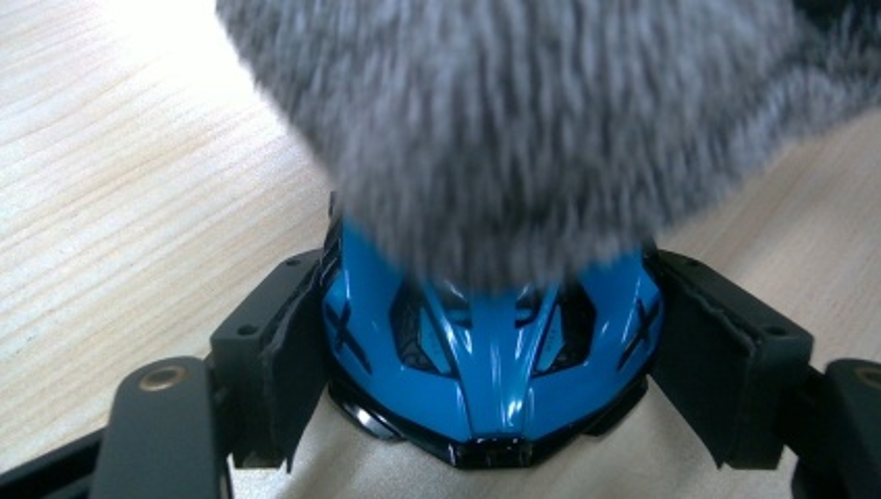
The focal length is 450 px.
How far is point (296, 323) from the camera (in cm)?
7.0
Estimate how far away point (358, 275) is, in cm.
7.7
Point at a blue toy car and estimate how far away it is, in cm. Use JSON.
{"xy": [478, 375], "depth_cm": 7.3}
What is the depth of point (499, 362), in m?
0.074
